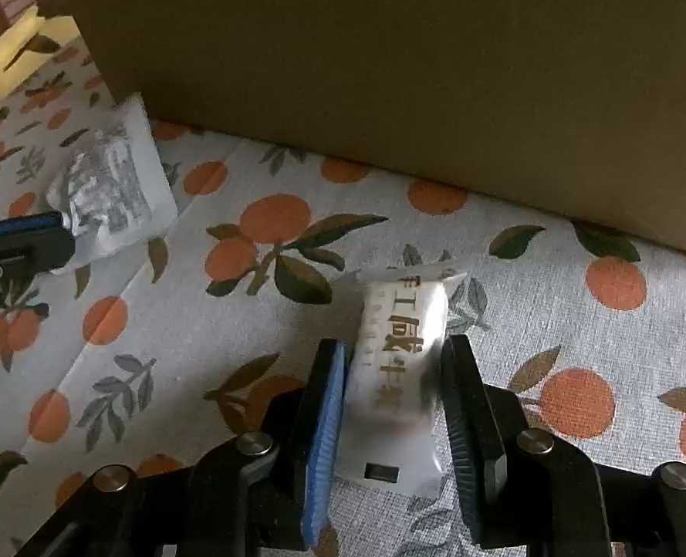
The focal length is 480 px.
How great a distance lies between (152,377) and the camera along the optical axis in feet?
0.467

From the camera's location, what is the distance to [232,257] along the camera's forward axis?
165 millimetres

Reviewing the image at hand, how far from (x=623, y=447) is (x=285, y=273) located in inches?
4.55

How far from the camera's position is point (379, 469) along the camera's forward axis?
0.366 ft

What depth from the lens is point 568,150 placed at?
0.409ft

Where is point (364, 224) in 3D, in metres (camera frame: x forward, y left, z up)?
(0.163, -0.007, 0.019)

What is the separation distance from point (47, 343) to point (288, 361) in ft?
0.328

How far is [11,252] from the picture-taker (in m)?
0.153

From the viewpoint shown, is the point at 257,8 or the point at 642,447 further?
the point at 257,8

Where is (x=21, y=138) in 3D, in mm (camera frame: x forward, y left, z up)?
(258, 221, 87)

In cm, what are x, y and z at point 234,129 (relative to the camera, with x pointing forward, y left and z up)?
(20.0, 4.9, 6.5)

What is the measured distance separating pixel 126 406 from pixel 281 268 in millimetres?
70

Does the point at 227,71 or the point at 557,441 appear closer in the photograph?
the point at 557,441

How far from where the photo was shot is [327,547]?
106 mm

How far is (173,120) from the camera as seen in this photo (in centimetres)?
22.0

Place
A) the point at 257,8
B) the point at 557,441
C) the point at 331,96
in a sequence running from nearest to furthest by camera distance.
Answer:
1. the point at 557,441
2. the point at 257,8
3. the point at 331,96

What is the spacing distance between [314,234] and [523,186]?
73 millimetres

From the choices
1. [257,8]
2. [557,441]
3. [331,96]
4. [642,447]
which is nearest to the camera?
[557,441]

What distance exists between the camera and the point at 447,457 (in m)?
0.114

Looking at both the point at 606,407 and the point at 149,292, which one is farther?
the point at 149,292

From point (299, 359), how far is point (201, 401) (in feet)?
0.106

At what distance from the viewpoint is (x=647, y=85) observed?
3.67 inches

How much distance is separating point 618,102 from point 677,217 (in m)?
0.046
